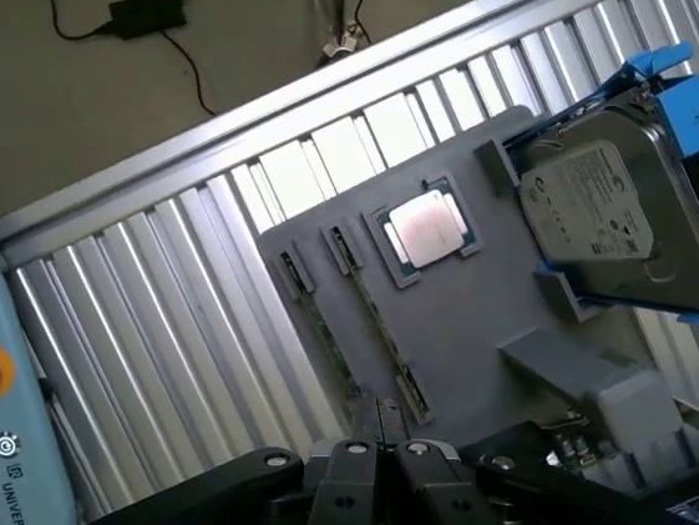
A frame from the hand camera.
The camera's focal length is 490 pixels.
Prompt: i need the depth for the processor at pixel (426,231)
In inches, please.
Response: 12.7 in

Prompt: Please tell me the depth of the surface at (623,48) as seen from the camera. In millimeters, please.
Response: 348 mm

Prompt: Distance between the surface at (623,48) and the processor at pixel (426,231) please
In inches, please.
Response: 7.6 in

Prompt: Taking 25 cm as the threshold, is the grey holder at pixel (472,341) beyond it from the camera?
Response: yep

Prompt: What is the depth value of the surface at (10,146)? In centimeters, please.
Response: 120.3 cm

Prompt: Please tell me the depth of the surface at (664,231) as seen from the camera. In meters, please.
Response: 0.210 m

